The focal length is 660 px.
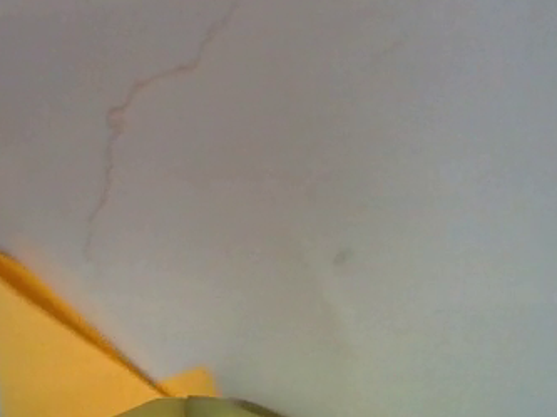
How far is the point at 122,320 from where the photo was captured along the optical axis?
109mm

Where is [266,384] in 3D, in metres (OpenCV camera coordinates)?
(-0.002, 0.023, 0.087)

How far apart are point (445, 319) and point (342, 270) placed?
12mm

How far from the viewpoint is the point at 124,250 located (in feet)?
0.334

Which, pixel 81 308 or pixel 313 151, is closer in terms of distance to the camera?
pixel 313 151

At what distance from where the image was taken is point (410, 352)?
0.069 m

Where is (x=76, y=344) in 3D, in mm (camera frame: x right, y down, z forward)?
(-37, 25, 117)

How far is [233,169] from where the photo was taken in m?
0.079

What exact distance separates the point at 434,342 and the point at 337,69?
0.092ft

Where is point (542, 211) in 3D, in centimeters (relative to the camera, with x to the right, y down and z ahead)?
(2.1, 0.0, 5.6)

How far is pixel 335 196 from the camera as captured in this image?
0.070 m

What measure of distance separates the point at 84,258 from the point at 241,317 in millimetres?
39

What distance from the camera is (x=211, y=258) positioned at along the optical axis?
8.7 centimetres

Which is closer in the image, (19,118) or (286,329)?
(286,329)

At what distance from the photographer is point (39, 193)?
118 mm

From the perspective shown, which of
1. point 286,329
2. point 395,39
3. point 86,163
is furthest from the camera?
point 86,163

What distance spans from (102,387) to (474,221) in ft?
0.260

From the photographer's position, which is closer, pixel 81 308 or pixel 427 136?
pixel 427 136

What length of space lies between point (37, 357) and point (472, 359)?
0.093 m

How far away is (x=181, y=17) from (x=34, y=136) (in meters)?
0.049

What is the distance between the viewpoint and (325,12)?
0.210 feet

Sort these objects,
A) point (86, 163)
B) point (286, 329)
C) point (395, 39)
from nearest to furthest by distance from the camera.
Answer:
point (395, 39), point (286, 329), point (86, 163)

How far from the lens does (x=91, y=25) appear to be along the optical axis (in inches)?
3.59
